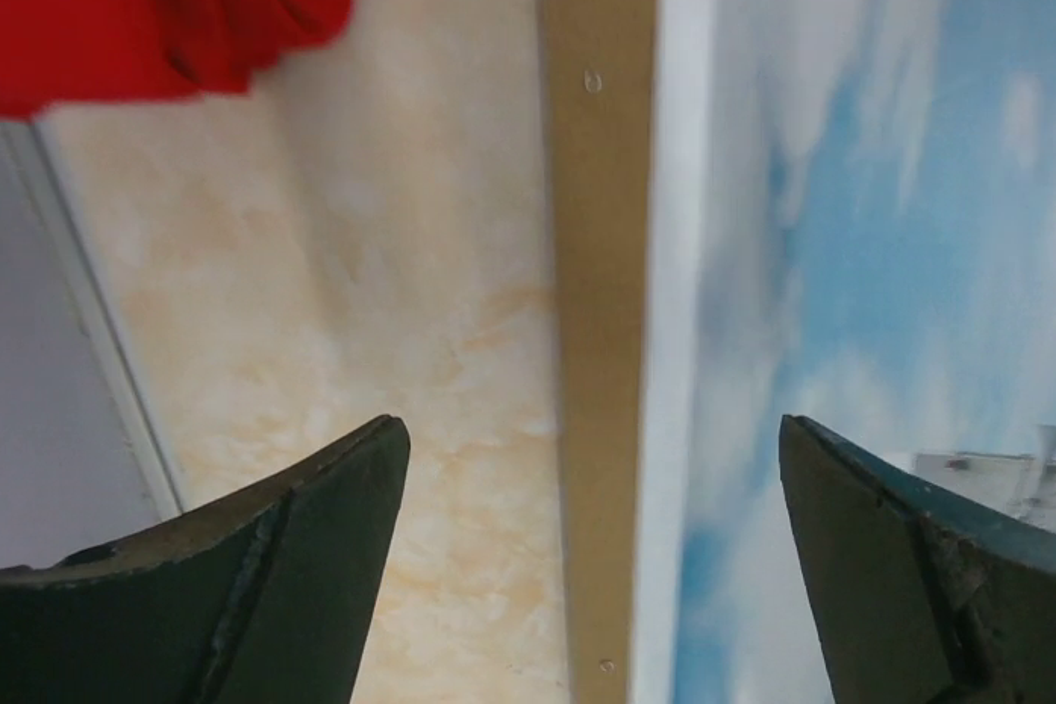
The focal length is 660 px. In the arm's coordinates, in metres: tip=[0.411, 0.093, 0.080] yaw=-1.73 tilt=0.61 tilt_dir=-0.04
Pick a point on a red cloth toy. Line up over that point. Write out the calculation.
Red cloth toy: pixel (64, 38)
Spot straight below the gripper: (606, 353)
Error right in the image: about -0.105 m
Error up in the image: about 0.081 m
Image right, in the arm's axes = (cos(yaw), sin(yaw)) = (cos(-1.73), sin(-1.73)) = (-0.159, -0.987)
Image up, in the arm's axes = (-sin(yaw), cos(yaw)) = (0.987, -0.159)
Move = error right * image right + error up * image up = -0.105 * (-0.159, -0.987) + 0.081 * (0.987, -0.159) = (0.097, 0.091) m
Target = tip + move = (0.411, 0.093) + (0.097, 0.091) = (0.508, 0.184) m
Distance to move = sqrt(0.097^2 + 0.091^2) = 0.133 m
Lined up before moving (within 0.02 m)? 0.133 >= 0.02, so no
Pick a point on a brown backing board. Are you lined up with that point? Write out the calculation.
Brown backing board: pixel (596, 8)
Spot straight below the gripper: (606, 353)
Error right in the image: about -0.004 m
Error up in the image: about 0.099 m
Image right, in the arm's axes = (cos(yaw), sin(yaw)) = (cos(-1.73), sin(-1.73)) = (-0.159, -0.987)
Image up, in the arm's axes = (-sin(yaw), cos(yaw)) = (0.987, -0.159)
Move = error right * image right + error up * image up = -0.004 * (-0.159, -0.987) + 0.099 * (0.987, -0.159) = (0.098, -0.012) m
Target = tip + move = (0.411, 0.093) + (0.098, -0.012) = (0.509, 0.081) m
Distance to move = sqrt(0.098^2 + (-0.012)^2) = 0.099 m
Lined up (within 0.02 m)? 0.099 >= 0.02, so no
